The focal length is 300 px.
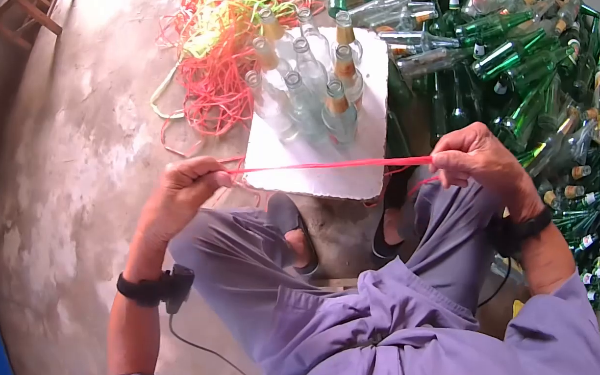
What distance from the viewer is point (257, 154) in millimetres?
715

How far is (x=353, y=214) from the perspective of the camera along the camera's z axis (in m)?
0.901

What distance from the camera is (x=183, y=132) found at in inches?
39.14

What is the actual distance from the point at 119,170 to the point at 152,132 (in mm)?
200

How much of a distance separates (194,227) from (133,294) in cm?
15.7

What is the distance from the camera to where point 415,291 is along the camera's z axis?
48.4cm

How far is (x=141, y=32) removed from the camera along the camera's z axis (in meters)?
1.111

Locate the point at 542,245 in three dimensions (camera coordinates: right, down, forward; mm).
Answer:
(323, 88, 300)

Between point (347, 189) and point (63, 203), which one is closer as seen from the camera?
point (347, 189)

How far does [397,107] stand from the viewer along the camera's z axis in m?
0.877

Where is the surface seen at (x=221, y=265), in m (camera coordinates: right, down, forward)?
(-0.121, 0.125, 0.456)

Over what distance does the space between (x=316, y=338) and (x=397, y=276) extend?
0.192 metres

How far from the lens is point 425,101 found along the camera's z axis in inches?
35.10

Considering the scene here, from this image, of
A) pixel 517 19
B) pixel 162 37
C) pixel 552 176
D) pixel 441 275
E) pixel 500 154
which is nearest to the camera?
pixel 500 154

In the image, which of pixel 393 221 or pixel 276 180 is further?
pixel 393 221

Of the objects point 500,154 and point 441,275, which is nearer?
point 500,154

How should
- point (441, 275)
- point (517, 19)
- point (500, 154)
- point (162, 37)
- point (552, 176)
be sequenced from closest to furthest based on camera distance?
1. point (500, 154)
2. point (441, 275)
3. point (517, 19)
4. point (552, 176)
5. point (162, 37)

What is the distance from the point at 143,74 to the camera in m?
1.057

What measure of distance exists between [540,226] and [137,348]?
0.536 metres

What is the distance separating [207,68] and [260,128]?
0.413 meters

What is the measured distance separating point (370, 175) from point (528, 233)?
1.249ft

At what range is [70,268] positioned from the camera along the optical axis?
0.963 metres

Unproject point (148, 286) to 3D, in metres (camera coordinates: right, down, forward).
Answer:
(-0.182, 0.126, 0.324)
